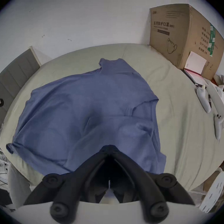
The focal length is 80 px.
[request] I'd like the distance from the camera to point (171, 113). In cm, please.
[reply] Its depth is about 22.5 centimetres.
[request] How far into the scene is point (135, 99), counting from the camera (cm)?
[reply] Maybe 25.0 centimetres.
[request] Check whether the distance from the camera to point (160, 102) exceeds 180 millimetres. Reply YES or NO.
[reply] YES
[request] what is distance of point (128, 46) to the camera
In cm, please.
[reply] 63.2 centimetres, roughly.
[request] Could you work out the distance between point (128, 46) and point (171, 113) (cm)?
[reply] Approximately 76.0 centimetres.
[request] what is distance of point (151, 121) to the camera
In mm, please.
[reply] 207 millimetres from the camera.
